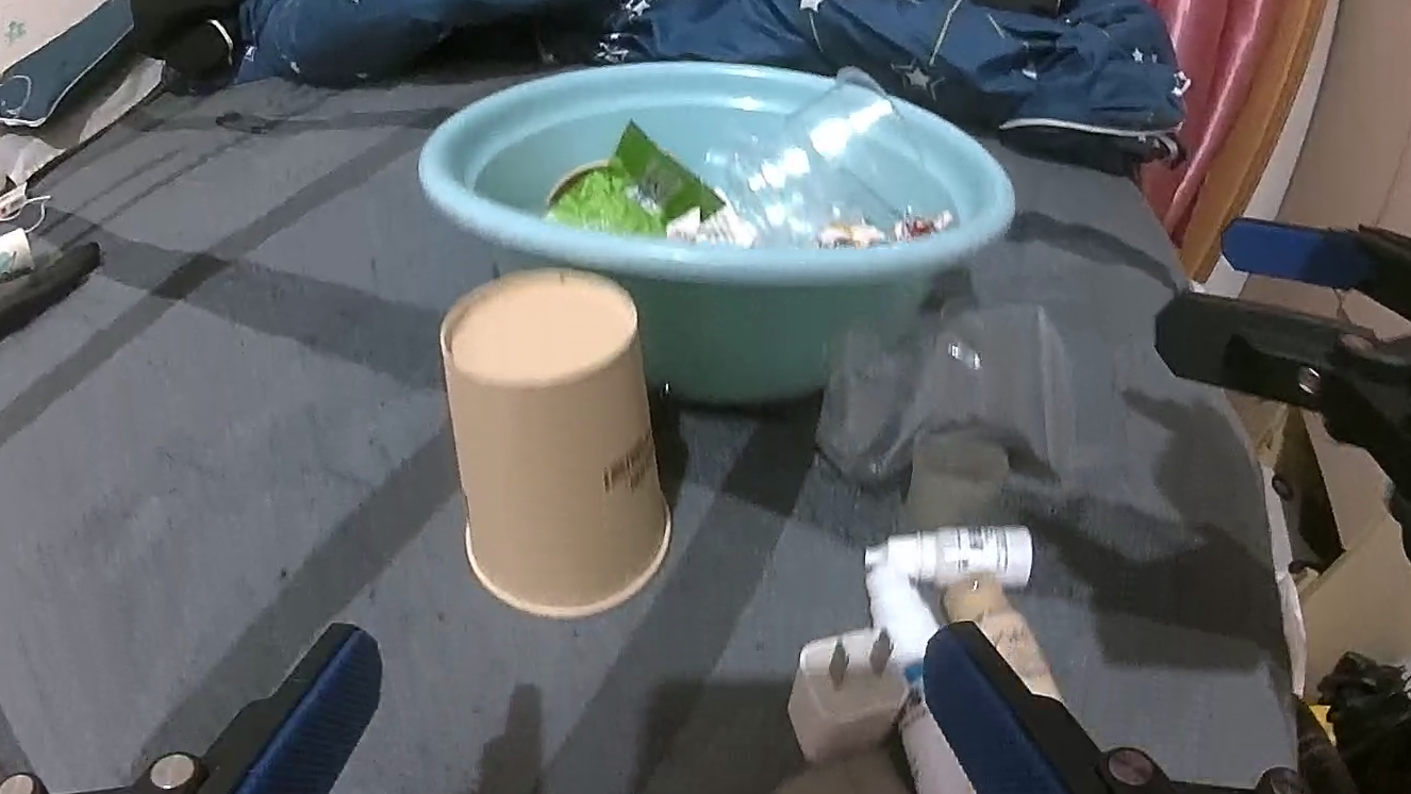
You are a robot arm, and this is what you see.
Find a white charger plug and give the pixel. [846, 695]
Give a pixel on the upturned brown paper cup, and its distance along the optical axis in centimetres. [553, 450], 17 cm
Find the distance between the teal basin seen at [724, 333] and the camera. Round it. approximately 22 cm
